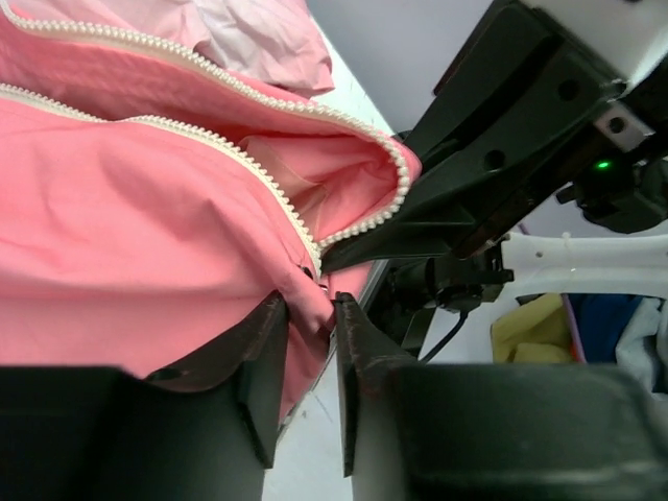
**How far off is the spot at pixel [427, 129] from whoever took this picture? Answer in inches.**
About 7 in.

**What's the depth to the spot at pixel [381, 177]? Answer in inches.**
About 6 in.

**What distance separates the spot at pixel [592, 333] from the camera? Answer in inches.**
About 24 in.

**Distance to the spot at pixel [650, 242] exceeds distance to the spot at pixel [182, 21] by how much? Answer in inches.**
About 3 in.

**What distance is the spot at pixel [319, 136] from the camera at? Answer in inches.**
About 6 in.

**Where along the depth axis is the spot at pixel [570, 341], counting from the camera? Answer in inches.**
About 27 in.

